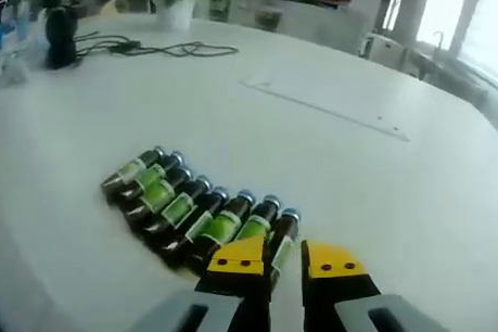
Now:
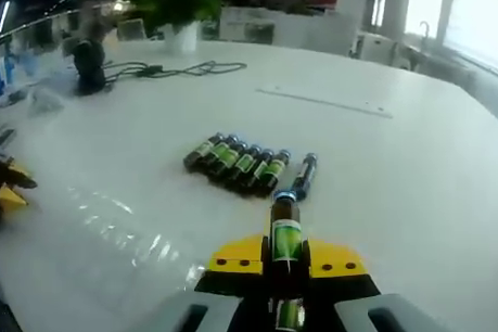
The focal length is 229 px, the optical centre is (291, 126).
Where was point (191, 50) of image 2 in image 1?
[184, 28]
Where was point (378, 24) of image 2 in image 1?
[389, 28]
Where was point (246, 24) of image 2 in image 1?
[257, 11]
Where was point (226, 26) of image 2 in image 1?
[236, 11]
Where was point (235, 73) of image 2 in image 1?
[222, 58]
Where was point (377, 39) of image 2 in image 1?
[387, 43]
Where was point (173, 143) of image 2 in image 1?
[106, 149]
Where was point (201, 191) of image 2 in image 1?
[115, 238]
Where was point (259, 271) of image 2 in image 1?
on the gripper
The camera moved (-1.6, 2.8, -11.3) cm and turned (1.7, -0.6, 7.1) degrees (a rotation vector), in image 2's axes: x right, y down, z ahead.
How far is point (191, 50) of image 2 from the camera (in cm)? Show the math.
Same point in image 1: (184, 28)
Lens distortion: too large to triangulate
Depth by eye ≈ 83.6 cm
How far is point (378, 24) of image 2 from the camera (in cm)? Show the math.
Same point in image 1: (389, 28)
Lens distortion: too large to triangulate
Depth by eye ≈ 448.2 cm
